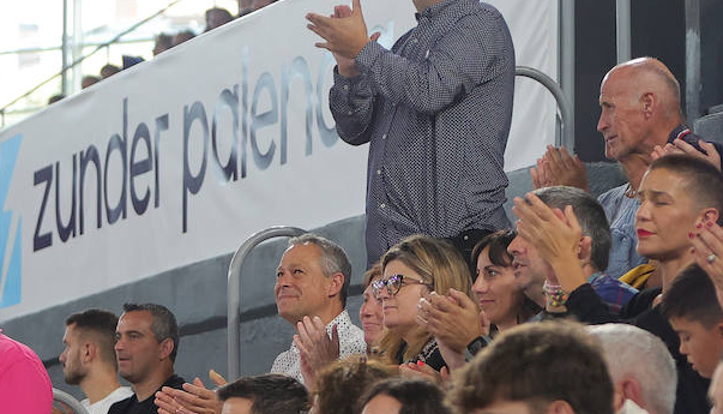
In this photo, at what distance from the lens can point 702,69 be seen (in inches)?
566

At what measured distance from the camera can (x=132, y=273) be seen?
19105 mm

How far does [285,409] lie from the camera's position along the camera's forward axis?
9.43m

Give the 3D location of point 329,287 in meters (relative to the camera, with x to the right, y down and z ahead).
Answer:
(-0.11, 0.26, 11.91)

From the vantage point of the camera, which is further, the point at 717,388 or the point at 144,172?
the point at 144,172

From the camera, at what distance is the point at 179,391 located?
35.3 ft

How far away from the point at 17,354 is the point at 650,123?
199cm

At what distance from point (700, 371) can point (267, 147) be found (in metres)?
8.97

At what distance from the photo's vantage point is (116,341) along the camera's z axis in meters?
13.3

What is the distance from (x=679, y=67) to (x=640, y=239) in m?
9.53

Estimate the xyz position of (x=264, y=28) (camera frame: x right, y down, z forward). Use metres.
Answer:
(-0.45, -0.83, 16.86)

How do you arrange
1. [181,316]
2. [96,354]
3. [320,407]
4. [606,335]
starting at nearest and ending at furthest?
[606,335] → [320,407] → [96,354] → [181,316]

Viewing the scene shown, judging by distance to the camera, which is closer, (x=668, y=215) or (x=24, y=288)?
(x=668, y=215)

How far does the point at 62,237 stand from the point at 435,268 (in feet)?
34.7

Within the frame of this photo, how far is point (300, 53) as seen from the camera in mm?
16211

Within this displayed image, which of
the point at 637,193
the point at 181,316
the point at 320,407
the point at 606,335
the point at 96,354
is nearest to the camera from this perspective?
the point at 606,335

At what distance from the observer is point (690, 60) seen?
14151mm

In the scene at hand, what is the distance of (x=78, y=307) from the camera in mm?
20074

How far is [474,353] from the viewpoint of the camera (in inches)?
361

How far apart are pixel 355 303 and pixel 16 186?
18.9ft

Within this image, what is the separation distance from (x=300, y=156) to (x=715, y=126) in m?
3.58

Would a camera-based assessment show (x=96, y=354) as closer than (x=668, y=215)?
No

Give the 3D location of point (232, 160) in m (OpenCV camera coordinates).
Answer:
(-0.61, -0.22, 17.27)
